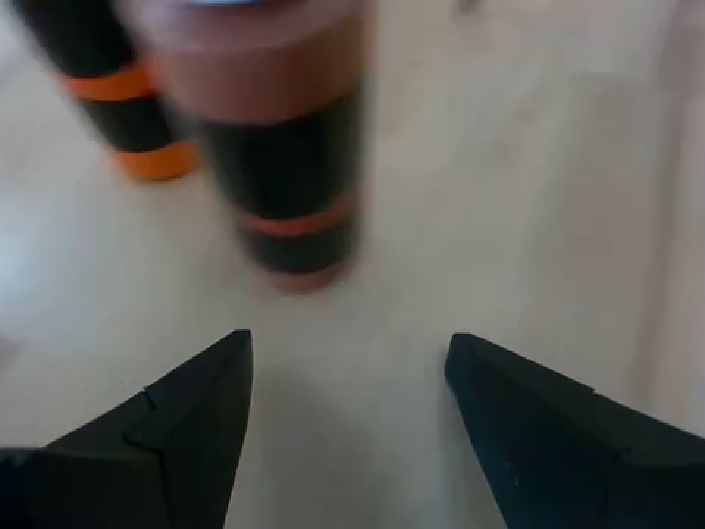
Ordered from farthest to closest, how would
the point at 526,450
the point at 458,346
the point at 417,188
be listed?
the point at 417,188 → the point at 458,346 → the point at 526,450

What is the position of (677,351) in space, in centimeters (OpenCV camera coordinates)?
(7.1, 1.9, 11.0)

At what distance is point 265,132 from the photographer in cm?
7.0

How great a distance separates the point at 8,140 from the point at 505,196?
0.15 meters

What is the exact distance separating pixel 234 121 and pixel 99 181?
0.270 ft

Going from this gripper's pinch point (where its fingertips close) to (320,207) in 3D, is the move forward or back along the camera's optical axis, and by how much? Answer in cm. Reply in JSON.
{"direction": "back", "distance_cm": 1.9}

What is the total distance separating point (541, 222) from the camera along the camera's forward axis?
0.407ft

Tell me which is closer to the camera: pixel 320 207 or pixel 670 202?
pixel 320 207

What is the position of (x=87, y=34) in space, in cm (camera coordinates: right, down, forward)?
(-5.4, -4.7, 9.2)

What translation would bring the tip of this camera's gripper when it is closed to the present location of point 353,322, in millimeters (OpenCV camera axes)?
(0, -7, 2)

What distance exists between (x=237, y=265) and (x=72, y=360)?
0.04 meters

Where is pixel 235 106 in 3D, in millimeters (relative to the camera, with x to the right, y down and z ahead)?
(-16, -22, 65)

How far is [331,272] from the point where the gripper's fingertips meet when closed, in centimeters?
2.0

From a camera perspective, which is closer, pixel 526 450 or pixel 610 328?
pixel 526 450

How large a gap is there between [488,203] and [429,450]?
63 mm

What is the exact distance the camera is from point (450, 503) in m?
0.10

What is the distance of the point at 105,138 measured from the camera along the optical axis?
12.0cm

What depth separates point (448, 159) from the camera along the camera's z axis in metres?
0.13

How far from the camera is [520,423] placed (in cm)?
8.1

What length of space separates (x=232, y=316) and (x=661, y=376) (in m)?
0.10

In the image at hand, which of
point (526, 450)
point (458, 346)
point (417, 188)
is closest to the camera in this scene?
point (526, 450)

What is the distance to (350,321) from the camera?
0.369 feet

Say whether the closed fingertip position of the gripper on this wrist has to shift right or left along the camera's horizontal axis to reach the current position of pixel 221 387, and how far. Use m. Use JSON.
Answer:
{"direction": "left", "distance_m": 0.023}

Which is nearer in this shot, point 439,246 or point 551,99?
point 439,246

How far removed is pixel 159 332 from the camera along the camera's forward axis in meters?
0.11

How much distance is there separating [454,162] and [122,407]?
101 mm

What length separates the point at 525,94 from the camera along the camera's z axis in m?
0.14
